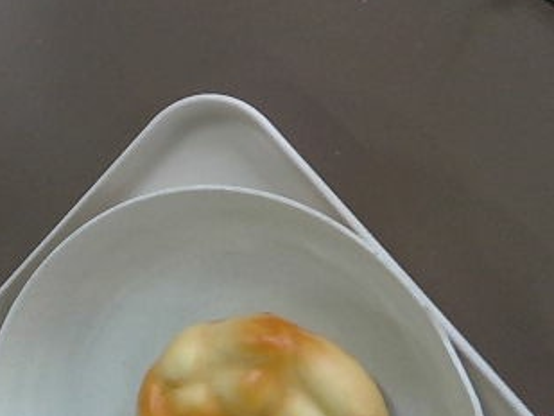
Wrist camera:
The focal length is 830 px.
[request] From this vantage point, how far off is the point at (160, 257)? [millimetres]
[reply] Roughly 331 millimetres from the viewpoint.
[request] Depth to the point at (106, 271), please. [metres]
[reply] Roughly 0.332 metres.
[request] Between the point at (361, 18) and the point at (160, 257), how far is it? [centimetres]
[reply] Straight line: 12.2 centimetres.
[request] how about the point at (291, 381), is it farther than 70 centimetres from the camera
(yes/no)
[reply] no
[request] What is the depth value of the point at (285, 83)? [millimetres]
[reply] Looks like 319 millimetres.
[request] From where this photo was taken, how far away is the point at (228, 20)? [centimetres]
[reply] 32.7 centimetres.
